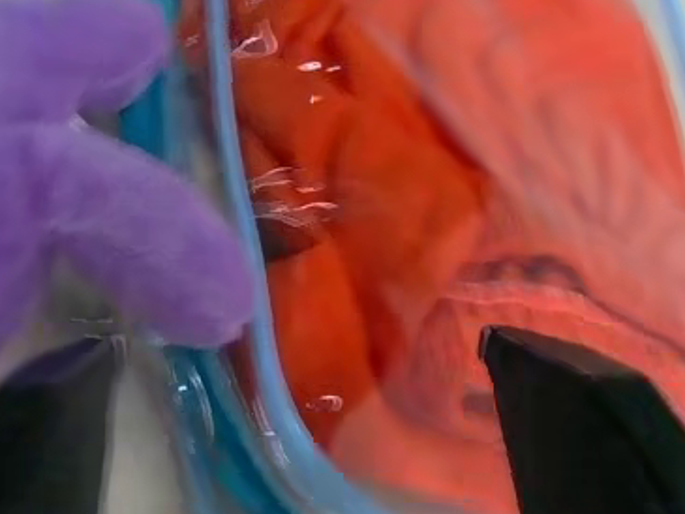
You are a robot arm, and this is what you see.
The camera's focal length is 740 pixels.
Guess how far pixel x=42, y=383 is from the lens.
=> 0.078 metres.
Give me the difference in range between pixel x=408, y=38 and pixel x=2, y=353, the first being farther.
=> 0.074 metres.
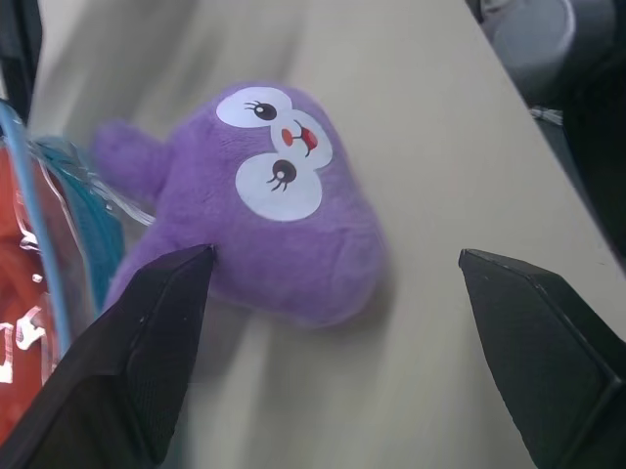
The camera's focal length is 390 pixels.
Guess how far pixel x=200, y=130 is from the lens.
=> 0.124 metres.
Give me the difference in range between pixel x=95, y=241 and pixel x=323, y=267, the first being farther.
=> 0.025 metres.
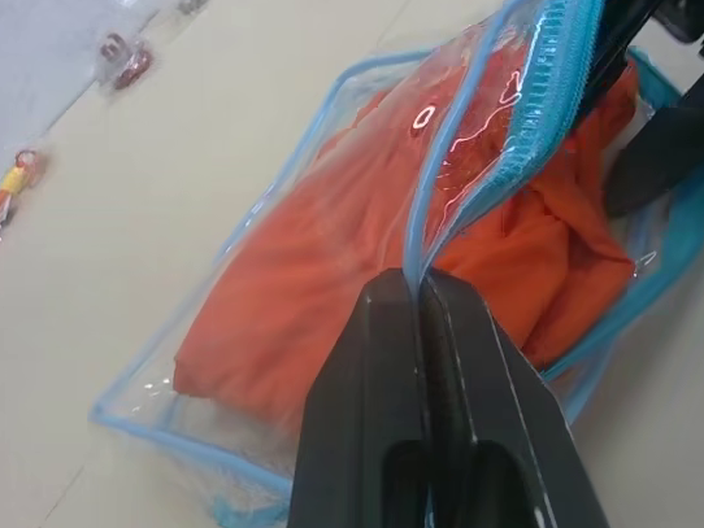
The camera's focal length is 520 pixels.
Guess how far pixel x=659, y=445 is from the lens.
=> 0.141 metres.
Give me the difference in range between pixel x=64, y=156 and pixel x=299, y=282, the first being farther.
=> 0.313 metres.
